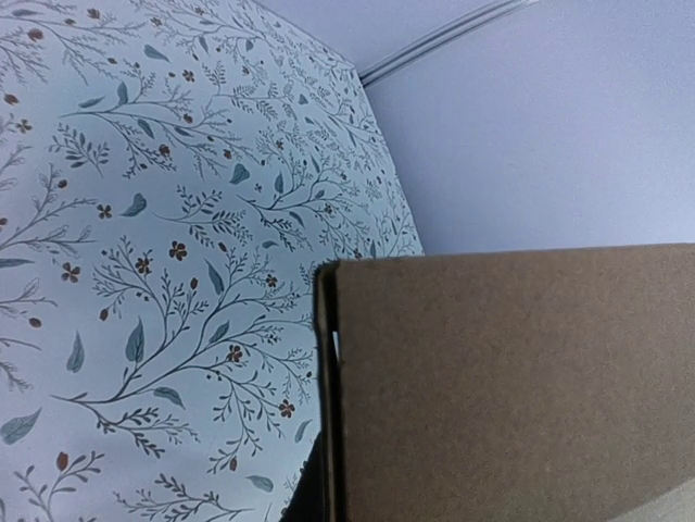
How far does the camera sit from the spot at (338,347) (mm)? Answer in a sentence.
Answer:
The distance from the camera to the spot at (338,347) is 55 mm.
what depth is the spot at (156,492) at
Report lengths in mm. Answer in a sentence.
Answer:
From where the picture was taken, the spot at (156,492) is about 192 mm away.
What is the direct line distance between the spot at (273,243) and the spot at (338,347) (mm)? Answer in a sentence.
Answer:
The spot at (338,347) lies at a distance from the spot at (273,243) of about 332 mm.
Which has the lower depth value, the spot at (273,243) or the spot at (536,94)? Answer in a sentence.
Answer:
From the camera's viewpoint, the closer of the spot at (273,243) and the spot at (536,94) is the spot at (273,243).
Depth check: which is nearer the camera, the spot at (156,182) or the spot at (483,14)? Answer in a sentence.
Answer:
The spot at (156,182) and the spot at (483,14) differ in depth, and the closer of them is the spot at (156,182).
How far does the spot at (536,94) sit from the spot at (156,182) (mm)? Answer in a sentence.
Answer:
As the crow flies, the spot at (156,182) to the spot at (536,94) is 718 mm.
